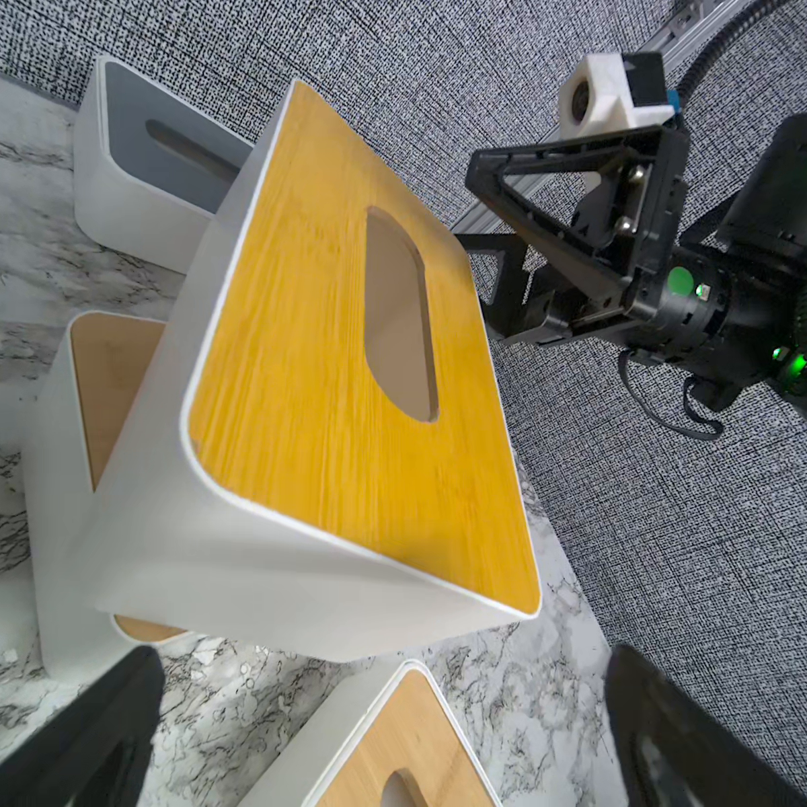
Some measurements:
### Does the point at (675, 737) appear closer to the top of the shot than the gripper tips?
no

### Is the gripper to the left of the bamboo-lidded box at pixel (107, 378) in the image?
no

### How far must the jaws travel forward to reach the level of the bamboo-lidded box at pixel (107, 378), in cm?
10.1 cm

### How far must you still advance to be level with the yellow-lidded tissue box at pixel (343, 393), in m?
0.058 m

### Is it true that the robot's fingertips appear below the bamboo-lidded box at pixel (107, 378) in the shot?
yes

